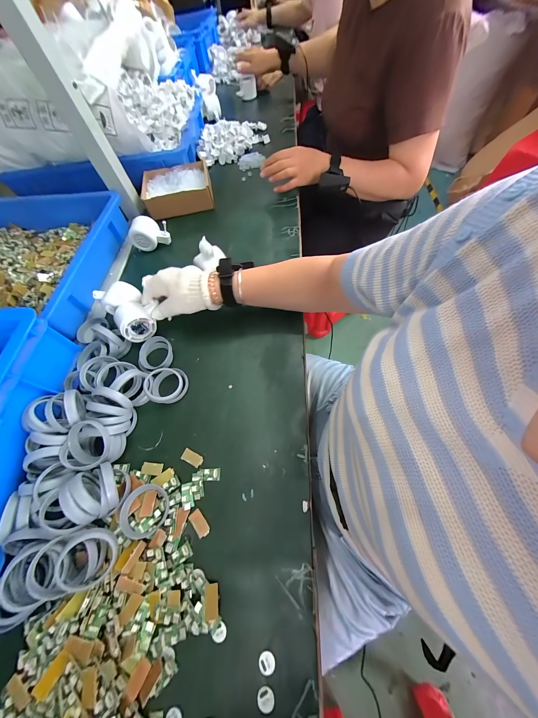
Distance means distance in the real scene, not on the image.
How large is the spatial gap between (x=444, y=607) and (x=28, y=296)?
2.484 feet

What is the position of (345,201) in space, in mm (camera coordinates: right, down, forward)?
(252, -517, 757)

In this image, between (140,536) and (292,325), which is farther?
(292,325)

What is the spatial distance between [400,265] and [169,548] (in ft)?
1.411

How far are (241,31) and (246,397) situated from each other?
2.199 meters

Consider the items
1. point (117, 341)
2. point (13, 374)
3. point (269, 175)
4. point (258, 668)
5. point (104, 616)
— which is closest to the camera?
point (258, 668)

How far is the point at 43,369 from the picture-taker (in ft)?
1.183

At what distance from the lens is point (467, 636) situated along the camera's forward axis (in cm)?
14.7

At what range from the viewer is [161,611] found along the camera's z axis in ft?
0.888

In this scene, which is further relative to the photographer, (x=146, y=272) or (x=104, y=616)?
(x=146, y=272)

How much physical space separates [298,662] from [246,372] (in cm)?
34.2

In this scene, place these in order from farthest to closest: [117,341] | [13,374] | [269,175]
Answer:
[269,175]
[117,341]
[13,374]

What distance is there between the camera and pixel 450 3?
40.9cm

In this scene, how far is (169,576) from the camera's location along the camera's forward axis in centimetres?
28.2

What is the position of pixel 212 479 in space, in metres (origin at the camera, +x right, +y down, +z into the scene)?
(-0.080, 0.170, 0.328)

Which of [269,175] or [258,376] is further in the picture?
[269,175]

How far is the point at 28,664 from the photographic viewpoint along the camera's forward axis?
0.880 feet

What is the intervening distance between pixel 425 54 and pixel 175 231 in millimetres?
617

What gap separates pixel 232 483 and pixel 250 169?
2.684 ft

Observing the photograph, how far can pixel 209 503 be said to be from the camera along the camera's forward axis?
31.6 cm

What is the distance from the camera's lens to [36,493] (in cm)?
29.7

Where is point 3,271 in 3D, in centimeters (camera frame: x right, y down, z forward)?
(-60.5, -19.9, 52.6)

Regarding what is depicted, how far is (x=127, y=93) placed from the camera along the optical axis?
2.066 ft
